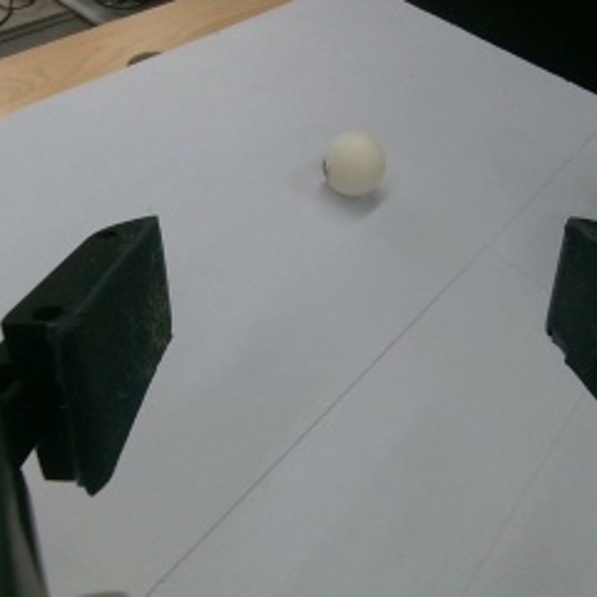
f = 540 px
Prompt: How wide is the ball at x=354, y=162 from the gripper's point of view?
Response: 3.8 centimeters

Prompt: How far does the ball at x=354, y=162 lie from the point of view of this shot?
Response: 32.6 centimeters

